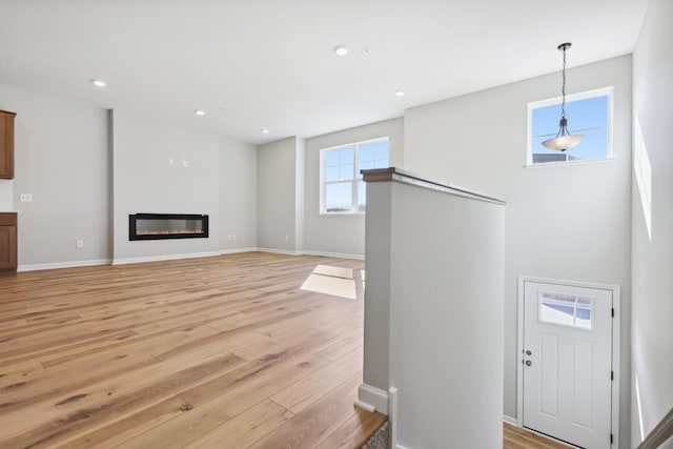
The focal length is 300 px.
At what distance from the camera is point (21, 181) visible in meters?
4.48

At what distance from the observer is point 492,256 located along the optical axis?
2941 millimetres

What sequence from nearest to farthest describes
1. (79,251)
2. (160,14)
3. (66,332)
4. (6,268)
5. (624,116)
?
(66,332) < (160,14) < (624,116) < (6,268) < (79,251)

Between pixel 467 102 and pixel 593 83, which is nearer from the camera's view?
pixel 593 83

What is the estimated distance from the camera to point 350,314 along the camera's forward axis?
2443 mm

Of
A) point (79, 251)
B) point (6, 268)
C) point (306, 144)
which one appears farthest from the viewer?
point (306, 144)

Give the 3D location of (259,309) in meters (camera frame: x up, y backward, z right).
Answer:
(-0.71, -2.52, -0.64)

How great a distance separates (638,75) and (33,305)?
6.07 metres

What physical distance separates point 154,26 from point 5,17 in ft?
4.27

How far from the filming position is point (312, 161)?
711cm

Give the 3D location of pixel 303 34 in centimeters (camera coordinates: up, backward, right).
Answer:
(195, -311, -34)

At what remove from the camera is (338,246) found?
6613 mm

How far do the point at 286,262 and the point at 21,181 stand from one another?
4123 millimetres

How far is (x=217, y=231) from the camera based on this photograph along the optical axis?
6.86 m

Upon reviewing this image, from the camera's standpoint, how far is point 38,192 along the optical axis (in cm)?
462

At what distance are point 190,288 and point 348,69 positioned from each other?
323cm

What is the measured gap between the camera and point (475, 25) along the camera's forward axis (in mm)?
2953

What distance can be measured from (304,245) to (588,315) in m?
5.24

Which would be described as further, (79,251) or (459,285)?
(79,251)

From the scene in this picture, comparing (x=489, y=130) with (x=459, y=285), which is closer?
(x=459, y=285)

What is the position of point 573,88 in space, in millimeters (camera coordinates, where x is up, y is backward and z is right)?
(1696, -3791, 2965)

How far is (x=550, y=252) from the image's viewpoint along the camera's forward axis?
12.6 ft

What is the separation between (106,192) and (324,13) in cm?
490
